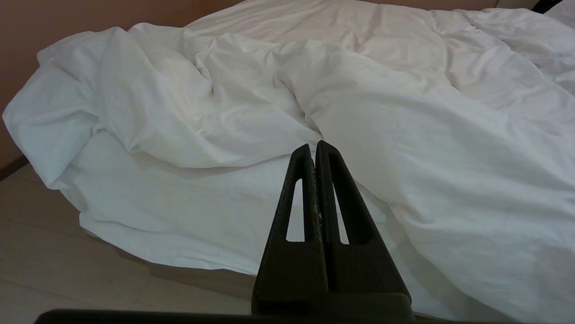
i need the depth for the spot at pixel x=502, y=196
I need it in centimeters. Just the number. 40.5
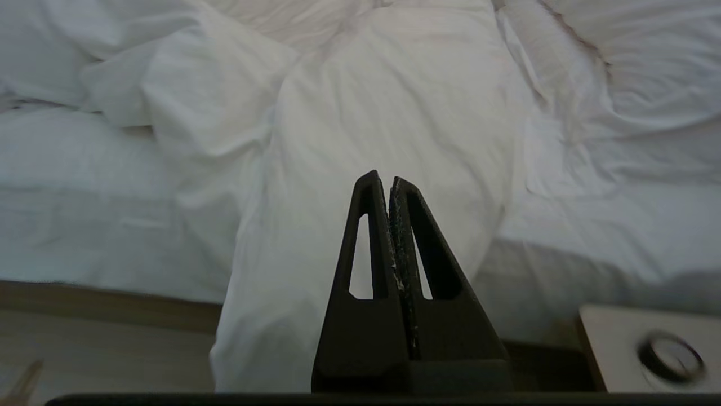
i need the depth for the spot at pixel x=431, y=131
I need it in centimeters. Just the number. 46.4
